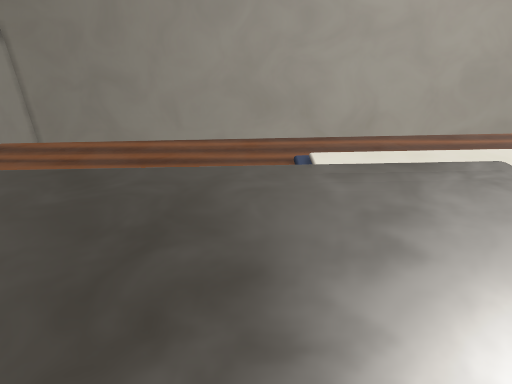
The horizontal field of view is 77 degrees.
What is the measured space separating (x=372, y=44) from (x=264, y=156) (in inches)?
97.89

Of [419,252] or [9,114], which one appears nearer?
[419,252]

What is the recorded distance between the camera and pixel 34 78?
8.380 ft

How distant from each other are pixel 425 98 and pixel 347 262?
288.7cm

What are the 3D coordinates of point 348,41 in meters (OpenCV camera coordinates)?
(0.700, -1.139, 2.422)

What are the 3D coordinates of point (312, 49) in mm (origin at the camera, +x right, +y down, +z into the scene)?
(432, -1090, 2448)

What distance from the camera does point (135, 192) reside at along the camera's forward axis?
0.247 metres

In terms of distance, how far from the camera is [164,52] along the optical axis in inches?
97.02

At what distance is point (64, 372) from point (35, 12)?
3055 millimetres

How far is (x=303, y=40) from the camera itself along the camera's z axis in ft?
7.943

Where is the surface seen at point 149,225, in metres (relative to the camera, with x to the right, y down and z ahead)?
(-0.068, 0.021, 0.203)

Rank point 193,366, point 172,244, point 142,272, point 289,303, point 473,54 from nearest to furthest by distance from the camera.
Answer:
point 193,366, point 289,303, point 142,272, point 172,244, point 473,54

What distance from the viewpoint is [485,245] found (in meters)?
0.176

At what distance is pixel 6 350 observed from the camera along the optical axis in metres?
0.123

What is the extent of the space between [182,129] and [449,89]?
2205 mm

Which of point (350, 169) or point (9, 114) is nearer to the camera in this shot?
point (350, 169)

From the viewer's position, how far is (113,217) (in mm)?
213

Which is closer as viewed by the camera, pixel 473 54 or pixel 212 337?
pixel 212 337

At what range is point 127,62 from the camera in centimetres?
249.7

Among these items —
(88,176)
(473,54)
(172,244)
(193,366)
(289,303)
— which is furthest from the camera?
(473,54)

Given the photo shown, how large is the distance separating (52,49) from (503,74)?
11.538 feet

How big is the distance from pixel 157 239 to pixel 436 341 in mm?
146

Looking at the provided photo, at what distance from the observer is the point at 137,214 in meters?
0.216
